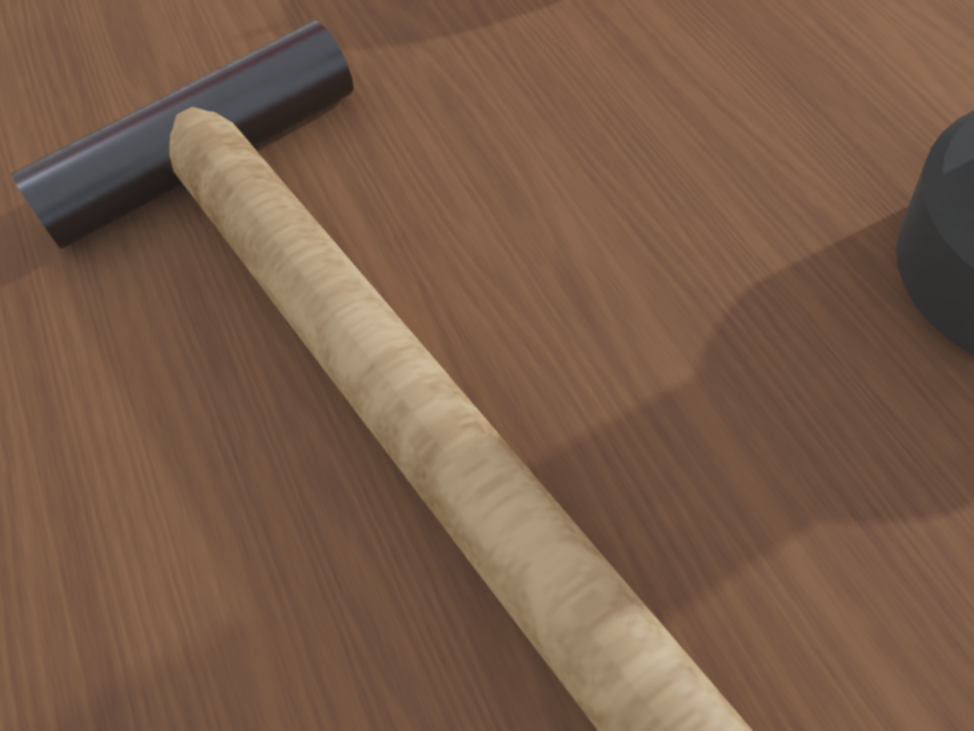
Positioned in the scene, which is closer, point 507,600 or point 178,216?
point 507,600

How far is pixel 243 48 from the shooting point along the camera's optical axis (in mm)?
360

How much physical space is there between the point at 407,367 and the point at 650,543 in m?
0.074

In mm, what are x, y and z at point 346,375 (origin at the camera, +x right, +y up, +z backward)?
(-36, -3, -246)

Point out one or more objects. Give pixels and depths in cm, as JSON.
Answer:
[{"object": "hammer", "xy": [381, 370], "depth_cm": 24.0}]

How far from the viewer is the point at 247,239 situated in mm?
274

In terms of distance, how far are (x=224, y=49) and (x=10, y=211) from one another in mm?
99

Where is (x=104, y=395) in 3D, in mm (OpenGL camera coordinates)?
(-111, -9, -276)

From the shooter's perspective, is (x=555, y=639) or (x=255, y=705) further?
(x=255, y=705)

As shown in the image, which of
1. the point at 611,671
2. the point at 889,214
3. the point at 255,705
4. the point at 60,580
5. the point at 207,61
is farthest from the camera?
the point at 207,61

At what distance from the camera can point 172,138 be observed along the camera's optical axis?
301mm

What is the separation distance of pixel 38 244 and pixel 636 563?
219 mm

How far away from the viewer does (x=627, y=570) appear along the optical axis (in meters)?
0.231

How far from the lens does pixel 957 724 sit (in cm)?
20.4

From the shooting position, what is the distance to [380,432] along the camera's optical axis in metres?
0.238

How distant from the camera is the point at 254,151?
0.298 metres

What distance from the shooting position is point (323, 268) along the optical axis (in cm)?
26.1

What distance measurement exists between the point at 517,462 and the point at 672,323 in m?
0.071
